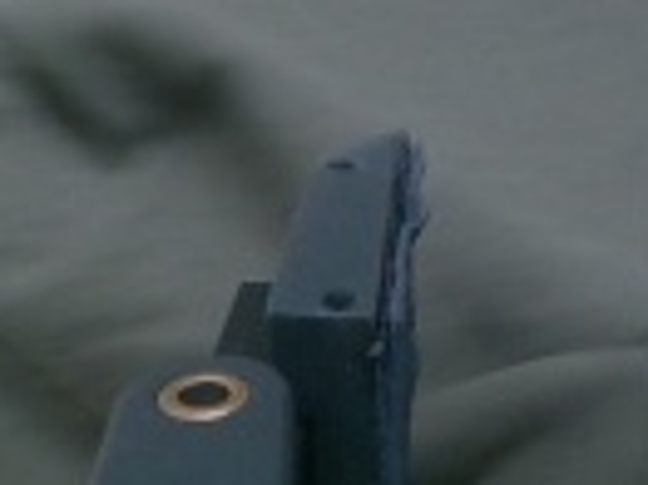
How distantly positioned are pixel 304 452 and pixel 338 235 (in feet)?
0.063

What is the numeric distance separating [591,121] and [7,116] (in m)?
0.100

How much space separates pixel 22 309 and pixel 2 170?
0.025m

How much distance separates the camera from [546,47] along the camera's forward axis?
0.198 metres

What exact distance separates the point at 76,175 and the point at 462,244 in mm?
63

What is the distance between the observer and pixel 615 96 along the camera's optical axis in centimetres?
19.3

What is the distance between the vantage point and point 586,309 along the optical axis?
0.161 m

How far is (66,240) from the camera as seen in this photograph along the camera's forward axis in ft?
0.563

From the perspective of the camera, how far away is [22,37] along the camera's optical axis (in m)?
0.188

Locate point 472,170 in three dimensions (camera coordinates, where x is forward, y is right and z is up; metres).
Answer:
(0.180, 0.025, 0.012)

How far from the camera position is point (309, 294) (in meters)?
0.079

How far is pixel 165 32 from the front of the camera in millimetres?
185

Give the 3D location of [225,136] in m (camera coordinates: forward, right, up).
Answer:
(0.179, -0.016, 0.018)

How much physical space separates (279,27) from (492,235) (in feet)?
0.183

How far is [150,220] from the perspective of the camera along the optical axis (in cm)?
17.3

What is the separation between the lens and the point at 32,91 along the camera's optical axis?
18.4 cm

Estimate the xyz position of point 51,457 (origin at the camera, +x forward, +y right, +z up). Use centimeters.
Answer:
(15.8, -3.7, -3.0)
